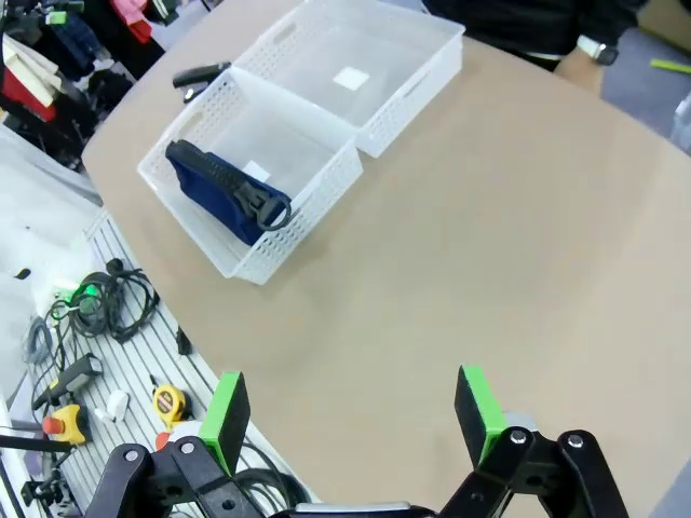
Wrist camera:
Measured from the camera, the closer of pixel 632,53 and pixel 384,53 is pixel 384,53.
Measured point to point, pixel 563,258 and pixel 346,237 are 24.7 cm apart.
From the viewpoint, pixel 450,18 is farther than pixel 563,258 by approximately 19.7 cm.
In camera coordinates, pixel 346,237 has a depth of 46.1 cm.
